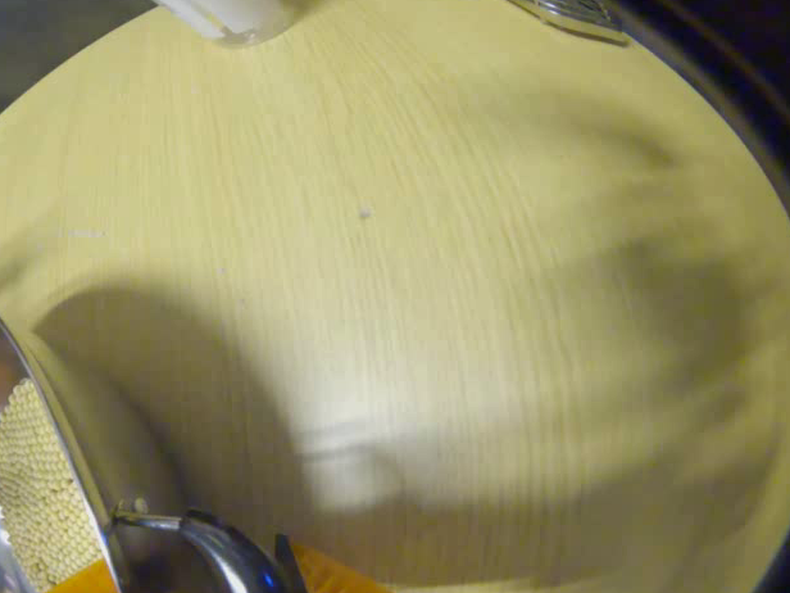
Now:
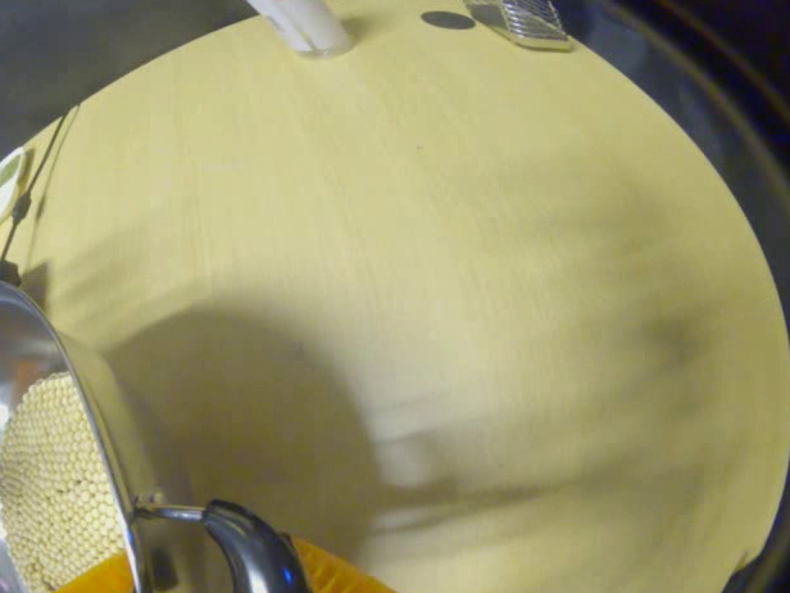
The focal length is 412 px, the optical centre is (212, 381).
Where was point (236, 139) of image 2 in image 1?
[117, 182]
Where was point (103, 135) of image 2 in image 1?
[5, 161]
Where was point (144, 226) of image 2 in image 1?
[20, 305]
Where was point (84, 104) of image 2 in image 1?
[0, 115]
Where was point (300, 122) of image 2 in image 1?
[197, 155]
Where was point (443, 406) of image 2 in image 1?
out of view
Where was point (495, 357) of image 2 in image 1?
out of view
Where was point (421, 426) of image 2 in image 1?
out of view
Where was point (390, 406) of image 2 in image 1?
out of view
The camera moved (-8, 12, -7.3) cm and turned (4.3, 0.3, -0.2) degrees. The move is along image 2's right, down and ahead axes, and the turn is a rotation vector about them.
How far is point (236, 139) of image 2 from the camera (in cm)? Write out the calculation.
In image 1: (117, 182)
Lens distortion: too large to triangulate
Depth by eye ≈ 30.5 cm
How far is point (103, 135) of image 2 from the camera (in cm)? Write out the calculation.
In image 1: (5, 161)
Lens distortion: too large to triangulate
Depth by eye ≈ 42.9 cm
